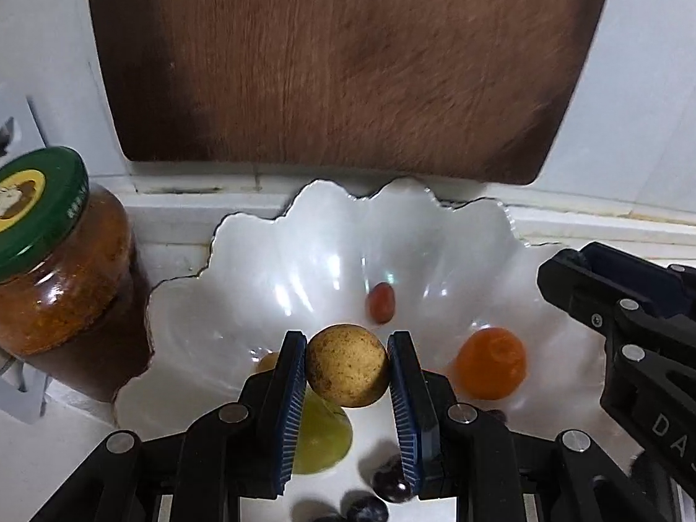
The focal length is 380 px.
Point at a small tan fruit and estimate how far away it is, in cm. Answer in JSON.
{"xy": [345, 359], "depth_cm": 10.3}
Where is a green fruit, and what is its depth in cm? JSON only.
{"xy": [325, 429], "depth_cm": 16.5}
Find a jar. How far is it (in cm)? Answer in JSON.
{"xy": [43, 244], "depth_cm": 11.4}
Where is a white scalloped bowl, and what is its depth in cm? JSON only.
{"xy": [304, 269], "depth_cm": 24.3}
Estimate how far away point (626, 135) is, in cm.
22.9
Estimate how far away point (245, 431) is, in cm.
7.2
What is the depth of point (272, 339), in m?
0.229
